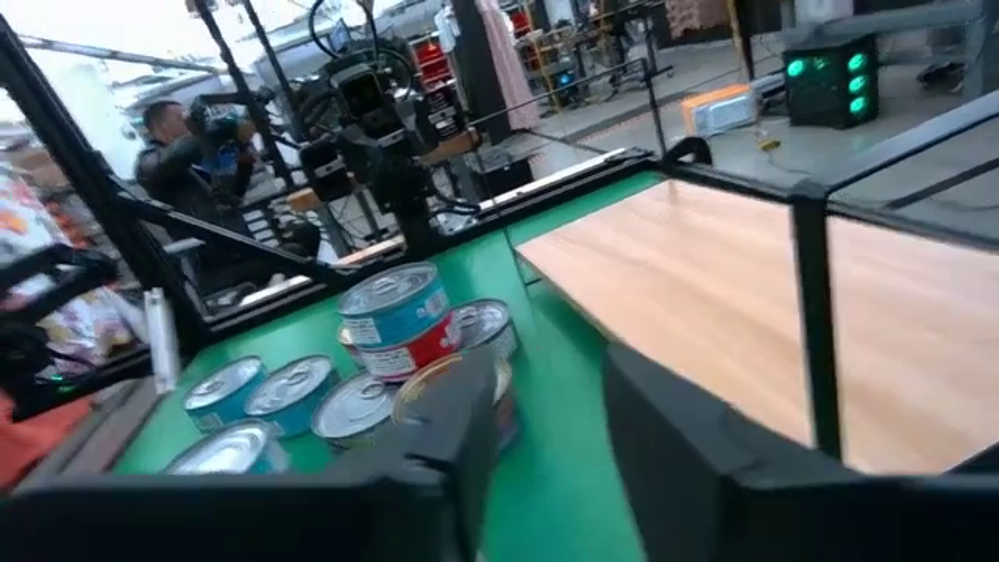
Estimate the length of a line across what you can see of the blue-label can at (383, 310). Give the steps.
Actual span ≈ 7.9 cm
Edges: (346, 326), (443, 287)
Apparent span = sqrt((443 - 346)^2 + (326 - 287)^2) = 105 px
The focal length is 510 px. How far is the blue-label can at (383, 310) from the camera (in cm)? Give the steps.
Depth = focal length * actual span / apparent span = 510 * 7.9 / 105 = 38.4 cm
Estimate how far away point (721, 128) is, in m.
3.536
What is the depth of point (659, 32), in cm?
390.9
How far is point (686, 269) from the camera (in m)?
0.384
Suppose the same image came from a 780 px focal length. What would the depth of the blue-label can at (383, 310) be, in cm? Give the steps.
Depth = focal length * actual span / apparent span = 780 * 7.9 / 105 = 58.7 cm
